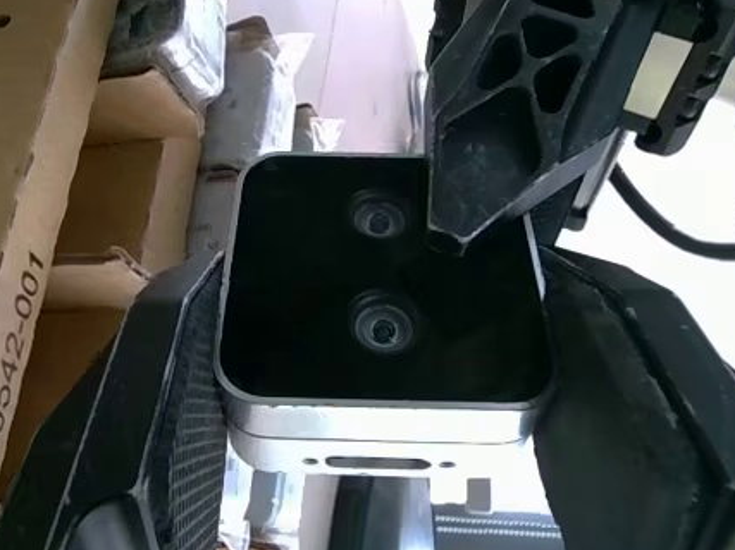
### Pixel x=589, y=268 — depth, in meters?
About 0.089 meters

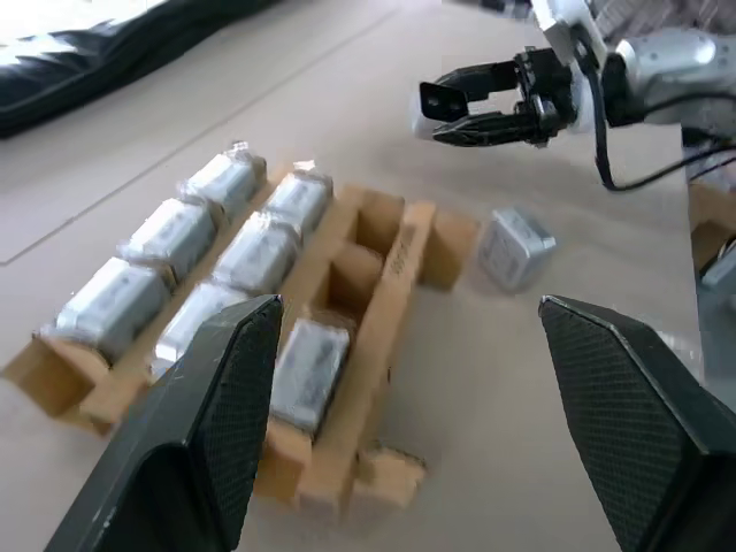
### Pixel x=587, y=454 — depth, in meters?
About 0.086 meters

